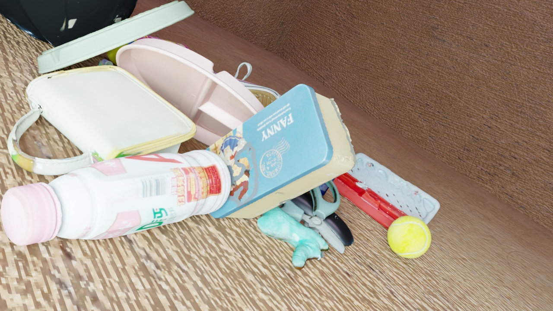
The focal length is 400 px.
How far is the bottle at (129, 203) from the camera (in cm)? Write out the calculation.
Opposite edges: (1, 220), (229, 175)
Actual size parallel to the image plane: about 20.2 cm
Size in pixels = sqrt((229 - 1)^2 + (220 - 175)^2) = 232 px
Depth = focal length * actual size / size in pixels = 400 * 20.2 / 232 = 34.8 cm
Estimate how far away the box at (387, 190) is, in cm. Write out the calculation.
Opposite edges: (348, 171), (426, 224)
Actual size parallel to the image plane: about 18.5 cm
Size in pixels = sqrt((426 - 348)^2 + (224 - 171)^2) = 94 px
Depth = focal length * actual size / size in pixels = 400 * 18.5 / 94 = 78.7 cm
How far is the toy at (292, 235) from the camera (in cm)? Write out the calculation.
Opposite edges: (271, 209), (318, 259)
Actual size parallel to the image plane: about 8.1 cm
Size in pixels = sqrt((318 - 271)^2 + (259 - 209)^2) = 69 px
Depth = focal length * actual size / size in pixels = 400 * 8.1 / 69 = 47.0 cm
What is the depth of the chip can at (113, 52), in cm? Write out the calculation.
Opposite edges: (98, 64), (183, 44)
Actual size parallel to the image plane: about 18.7 cm
Size in pixels = sqrt((183 - 98)^2 + (64 - 44)^2) = 87 px
Depth = focal length * actual size / size in pixels = 400 * 18.7 / 87 = 86.0 cm
